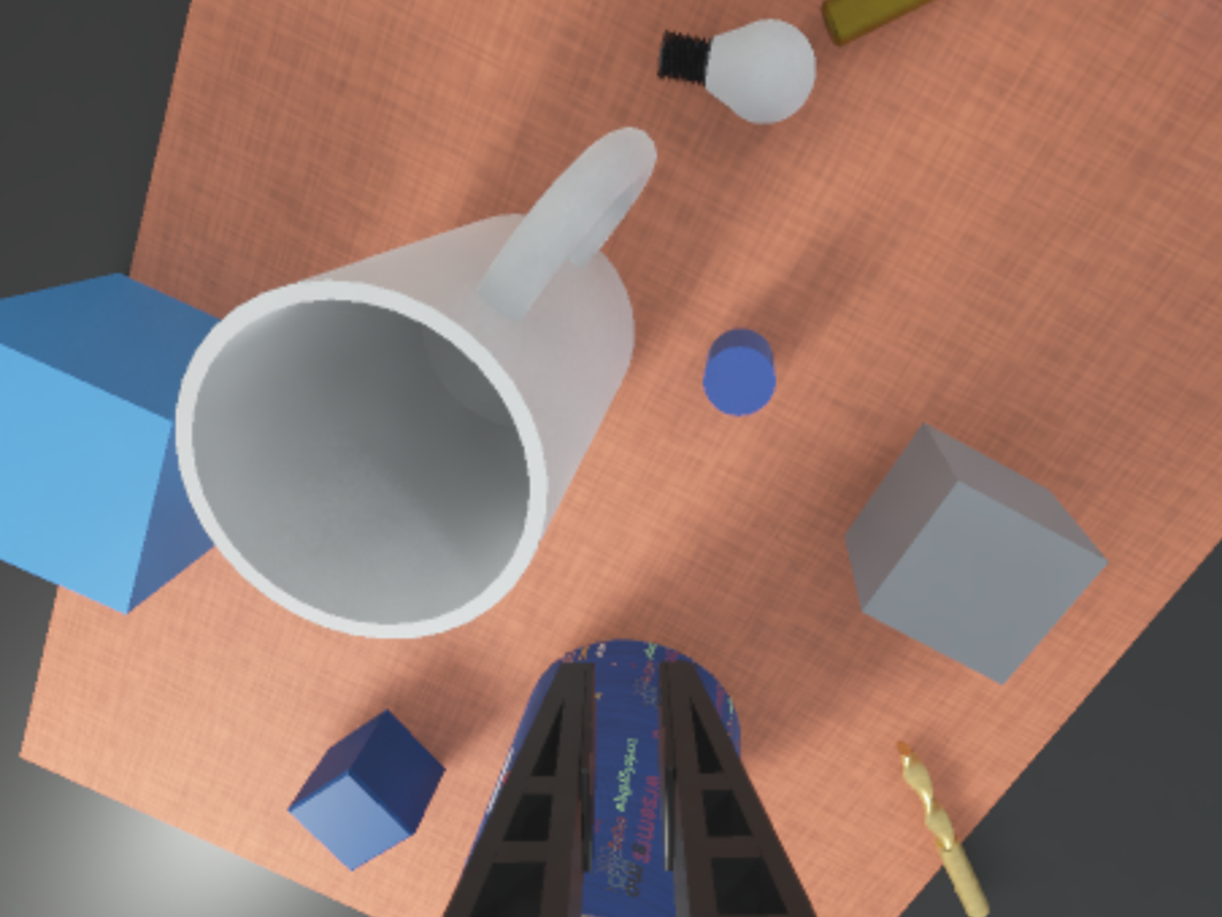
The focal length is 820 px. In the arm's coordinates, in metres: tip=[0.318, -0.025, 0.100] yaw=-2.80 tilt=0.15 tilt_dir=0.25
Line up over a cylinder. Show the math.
Cylinder: pixel (739, 371)
Spot straight below the gripper: (691, 406)
Gap right in the image ≈ 0.014 m
Gap up in the image ≈ 0.017 m
Image right, in the arm's axes = (cos(yaw), sin(yaw)) = (cos(-2.80), sin(-2.80)) = (-0.942, -0.335)
Image up, in the arm's axes = (-sin(yaw), cos(yaw)) = (0.335, -0.942)
Move = gap right × image right + gap up × image up = 0.014 × (-0.942, -0.335) + 0.017 × (0.335, -0.942) = (-0.007, -0.021) m
Target = tip + move = (0.318, -0.025) + (-0.007, -0.021) = (0.311, -0.046) m
Length of the move = √((-0.007)² + (-0.021)²) = 0.022 m
Lined up before moving (within 0.02 m)? 0.022 ≥ 0.02, so no
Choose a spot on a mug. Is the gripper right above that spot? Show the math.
Mug: pixel (401, 426)
Spot straight below the gripper: (691, 406)
Gap right in the image ≈ -0.074 m
Gap up in the image ≈ 0.004 m
Image right, in the arm's axes = (cos(yaw), sin(yaw)) = (cos(-2.80), sin(-2.80)) = (-0.942, -0.335)
Image up, in the arm's axes = (-sin(yaw), cos(yaw)) = (0.335, -0.942)
Move = gap right × image right + gap up × image up = -0.074 × (-0.942, -0.335) + 0.004 × (0.335, -0.942) = (0.071, 0.021) m
Target = tip + move = (0.318, -0.025) + (0.071, 0.021) = (0.389, -0.004) m
Length of the move = √(0.071² + 0.021²) = 0.074 m
Lined up (within 0.02 m)? 0.074 ≥ 0.02, so no
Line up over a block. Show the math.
Block: pixel (969, 555)
Spot straight below the gripper: (691, 406)
Gap right in the image ≈ 0.072 m
Gap up in the image ≈ -0.022 m
Image right, in the arm's axes = (cos(yaw), sin(yaw)) = (cos(-2.80), sin(-2.80)) = (-0.942, -0.335)
Image up, in the arm's axes = (-sin(yaw), cos(yaw)) = (0.335, -0.942)
Move = gap right × image right + gap up × image up = 0.072 × (-0.942, -0.335) + (-0.022) × (0.335, -0.942) = (-0.075, -0.003) m
Target = tip + move = (0.318, -0.025) + (-0.075, -0.003) = (0.243, -0.028) m
Length of the move = √((-0.075)² + (-0.003)²) = 0.075 m
Lined up before moving (within 0.02 m)? 0.075 ≥ 0.02, so no
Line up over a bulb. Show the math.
Bulb: pixel (744, 68)
Spot straight below the gripper: (691, 406)
Gap right in the image ≈ 0.012 m
Gap up in the image ≈ 0.091 m
Image right, in the arm's axes = (cos(yaw), sin(yaw)) = (cos(-2.80), sin(-2.80)) = (-0.942, -0.335)
Image up, in the arm's axes = (-sin(yaw), cos(yaw)) = (0.335, -0.942)
Move = gap right × image right + gap up × image up = 0.012 × (-0.942, -0.335) + 0.091 × (0.335, -0.942) = (0.019, -0.090) m
Target = tip + move = (0.318, -0.025) + (0.019, -0.090) = (0.337, -0.115) m
Length of the move = √(0.019² + (-0.090)²) = 0.092 m
Lined up before moving (within 0.02 m)? 0.092 ≥ 0.02, so no
